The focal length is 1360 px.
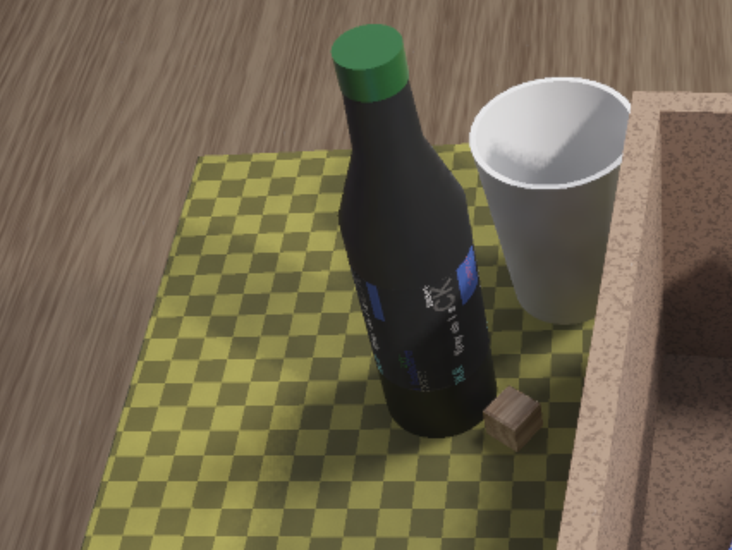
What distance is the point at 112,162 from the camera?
6.509 feet

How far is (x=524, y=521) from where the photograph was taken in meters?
0.661

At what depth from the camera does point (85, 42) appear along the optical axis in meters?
2.206

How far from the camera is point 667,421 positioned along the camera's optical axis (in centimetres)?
68.3

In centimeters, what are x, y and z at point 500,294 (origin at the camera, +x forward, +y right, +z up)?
(76.6, 7.6, -1.1)

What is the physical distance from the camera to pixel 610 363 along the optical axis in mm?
503

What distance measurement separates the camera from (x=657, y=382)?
0.676m

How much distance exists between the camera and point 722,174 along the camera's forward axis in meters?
0.612

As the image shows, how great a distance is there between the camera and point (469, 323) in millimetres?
656

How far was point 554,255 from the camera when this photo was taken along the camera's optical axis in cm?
69.4
